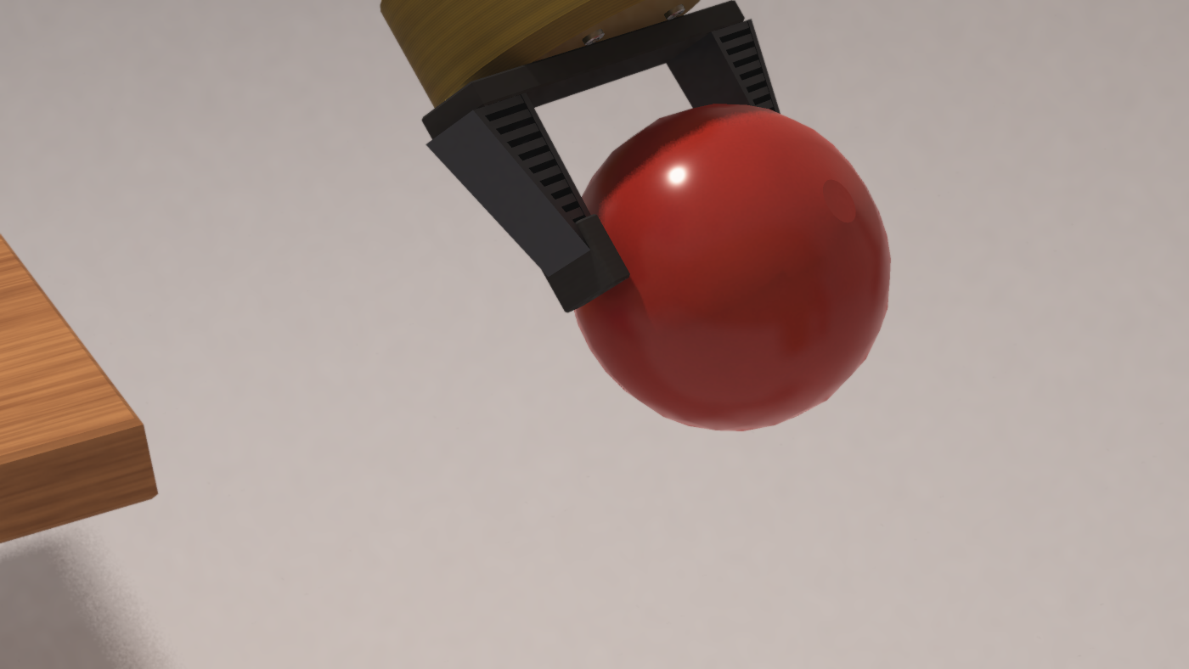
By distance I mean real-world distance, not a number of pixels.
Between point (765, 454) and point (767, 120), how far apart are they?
151.9cm

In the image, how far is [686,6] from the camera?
0.559 meters

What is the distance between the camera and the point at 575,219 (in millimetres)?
511

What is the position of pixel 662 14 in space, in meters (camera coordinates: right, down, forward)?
(0.016, -0.075, 0.552)

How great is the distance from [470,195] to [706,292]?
226.4 centimetres

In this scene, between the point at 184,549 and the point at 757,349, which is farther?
the point at 184,549

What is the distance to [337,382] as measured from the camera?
2.293 m

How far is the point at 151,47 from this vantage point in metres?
3.567

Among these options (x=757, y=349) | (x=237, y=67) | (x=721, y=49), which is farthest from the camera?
(x=237, y=67)

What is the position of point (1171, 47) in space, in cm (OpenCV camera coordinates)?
(72.2, -35.9, 296.5)

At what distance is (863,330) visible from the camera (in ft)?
1.725

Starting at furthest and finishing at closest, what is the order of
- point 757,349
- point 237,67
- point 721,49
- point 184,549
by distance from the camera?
1. point 237,67
2. point 184,549
3. point 721,49
4. point 757,349

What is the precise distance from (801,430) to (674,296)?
157.3cm

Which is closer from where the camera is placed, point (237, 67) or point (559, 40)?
point (559, 40)

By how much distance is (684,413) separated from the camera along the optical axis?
0.529 meters

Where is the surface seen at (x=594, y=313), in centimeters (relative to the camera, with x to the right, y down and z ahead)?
(0.0, -0.5, 52.5)

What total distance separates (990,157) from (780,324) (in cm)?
220.5

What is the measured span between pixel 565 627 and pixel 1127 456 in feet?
1.642

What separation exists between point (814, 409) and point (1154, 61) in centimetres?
103.5

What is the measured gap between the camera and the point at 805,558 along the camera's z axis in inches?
73.09

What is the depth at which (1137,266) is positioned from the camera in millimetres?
2324

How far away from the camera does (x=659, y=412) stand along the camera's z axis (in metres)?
0.537
